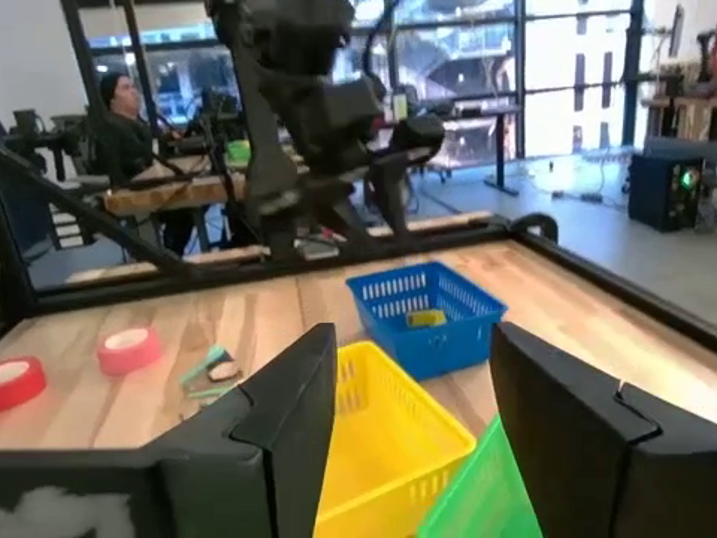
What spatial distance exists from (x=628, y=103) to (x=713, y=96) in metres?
1.369

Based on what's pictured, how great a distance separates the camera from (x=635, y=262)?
2755 mm

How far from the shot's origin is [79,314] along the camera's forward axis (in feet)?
2.197

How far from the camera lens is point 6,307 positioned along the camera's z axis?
0.657 meters

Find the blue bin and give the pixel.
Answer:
[427, 323]

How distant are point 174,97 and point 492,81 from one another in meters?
2.706

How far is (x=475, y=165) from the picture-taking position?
4546 millimetres

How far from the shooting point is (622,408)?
68 mm

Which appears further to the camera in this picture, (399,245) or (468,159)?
(468,159)

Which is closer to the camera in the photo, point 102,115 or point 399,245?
point 399,245

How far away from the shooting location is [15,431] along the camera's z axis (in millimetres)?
434

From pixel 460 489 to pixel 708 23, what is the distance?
4726mm

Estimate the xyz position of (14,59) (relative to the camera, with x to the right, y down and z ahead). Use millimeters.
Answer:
(-2169, -1324, 3124)

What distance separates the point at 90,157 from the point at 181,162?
337 mm

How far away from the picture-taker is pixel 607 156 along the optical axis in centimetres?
442.5

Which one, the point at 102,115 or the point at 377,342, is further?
the point at 102,115

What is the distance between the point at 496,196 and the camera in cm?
405.3

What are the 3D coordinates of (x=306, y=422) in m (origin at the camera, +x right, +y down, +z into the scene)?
(-0.008, 0.024, 0.078)
